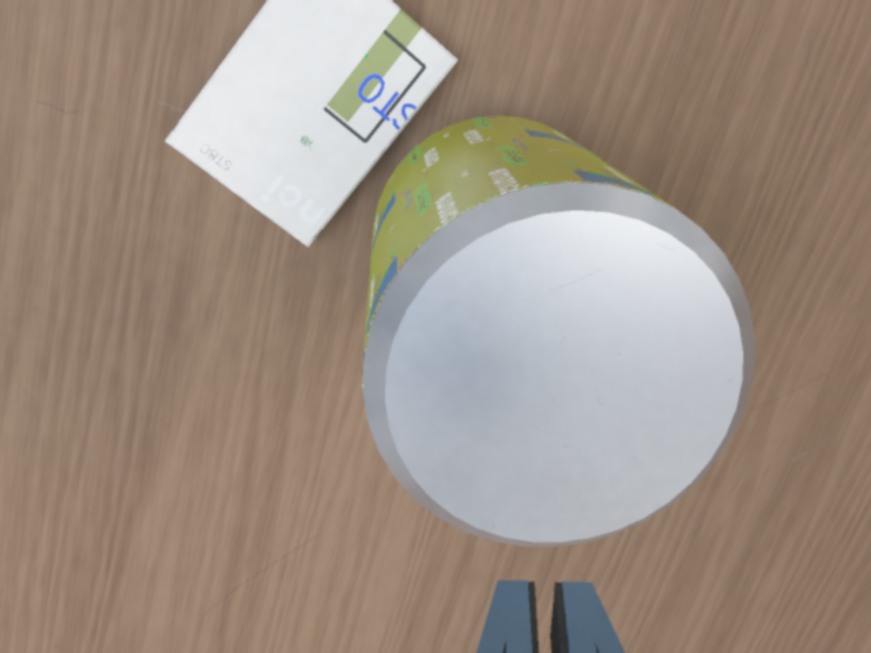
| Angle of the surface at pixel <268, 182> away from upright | 90 deg |
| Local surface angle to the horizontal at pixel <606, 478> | 0 deg |
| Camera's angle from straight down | 21 deg |
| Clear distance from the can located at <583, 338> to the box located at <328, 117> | 0.6 cm |
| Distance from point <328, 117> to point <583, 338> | 11.5 cm |
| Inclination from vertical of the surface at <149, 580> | 90 deg |
